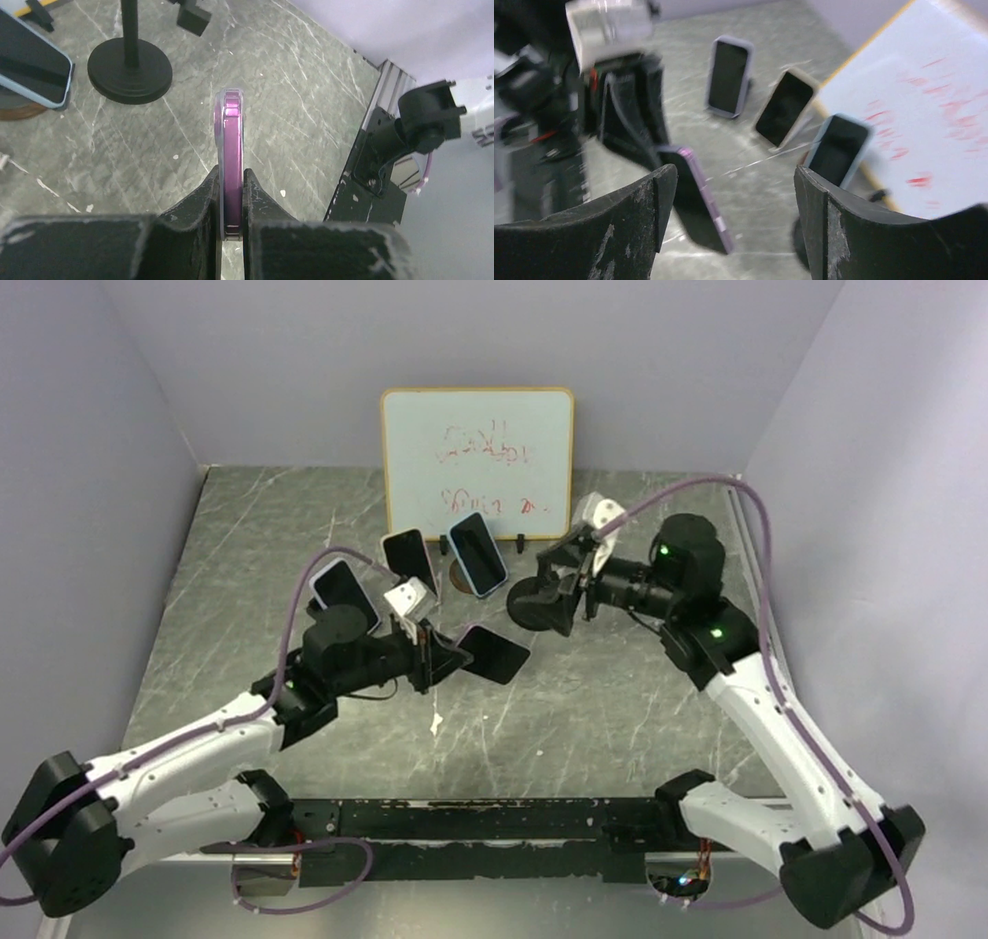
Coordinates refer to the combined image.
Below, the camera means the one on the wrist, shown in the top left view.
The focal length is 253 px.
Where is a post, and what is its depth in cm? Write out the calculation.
Position in the image: (129, 67)
Endpoints: (89, 76), (150, 43)
Size in the image = √((150 - 89)² + (76 - 43)²) = 69 px
Actual size ≈ 9.9 cm
Distance = focal length · actual size / size in the image = 253 · 9.9 / 69 = 36.3 cm
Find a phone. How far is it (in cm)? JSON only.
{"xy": [231, 134], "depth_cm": 10.7}
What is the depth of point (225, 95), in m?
0.11
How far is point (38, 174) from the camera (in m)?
0.27
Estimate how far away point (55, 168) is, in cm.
28.0
